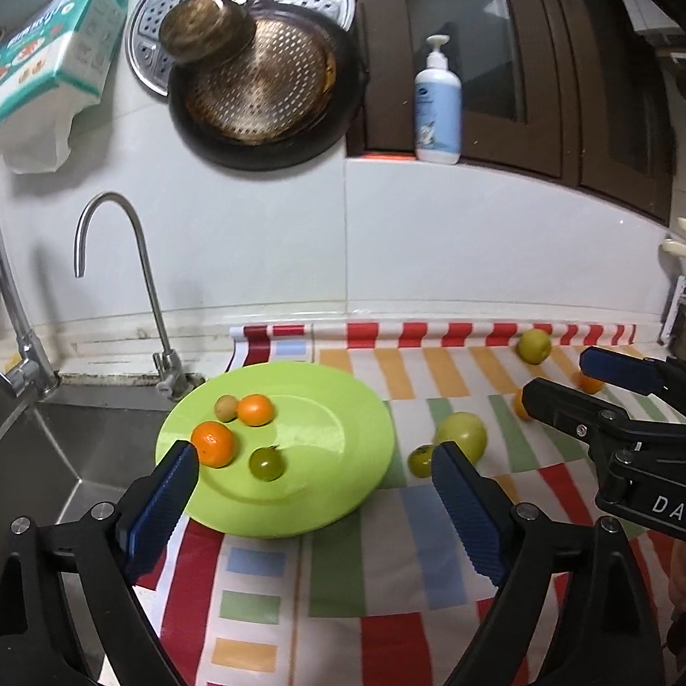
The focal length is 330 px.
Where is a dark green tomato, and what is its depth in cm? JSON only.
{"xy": [266, 463], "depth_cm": 25.1}
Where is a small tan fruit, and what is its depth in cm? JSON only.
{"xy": [227, 407], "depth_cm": 31.4}
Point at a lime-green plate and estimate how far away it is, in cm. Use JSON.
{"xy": [345, 420], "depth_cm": 31.3}
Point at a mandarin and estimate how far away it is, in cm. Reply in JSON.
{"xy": [212, 444], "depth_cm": 25.8}
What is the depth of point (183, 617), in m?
0.16
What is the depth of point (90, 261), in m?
0.40
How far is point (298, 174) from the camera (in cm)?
34.5
